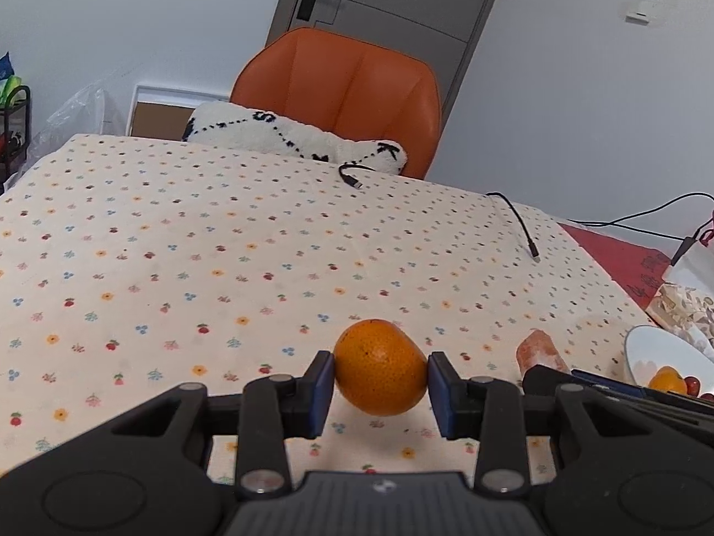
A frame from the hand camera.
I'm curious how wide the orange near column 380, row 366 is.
39 millimeters
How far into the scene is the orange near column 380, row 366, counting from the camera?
144 millimeters
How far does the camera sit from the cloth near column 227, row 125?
755 millimeters
